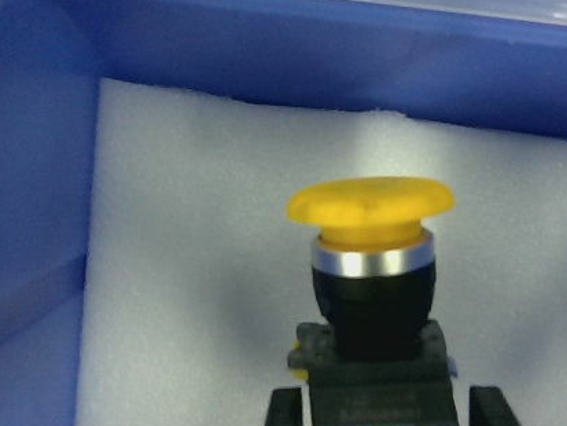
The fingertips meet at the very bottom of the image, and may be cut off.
With the gripper as reference, the blue bin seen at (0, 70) sits to the left.
From the fingertips, the distance to the yellow button comes to 58 millimeters.
In the eye-in-hand camera, the up/down gap between the gripper's aim and the blue bin is 86 millimeters up.
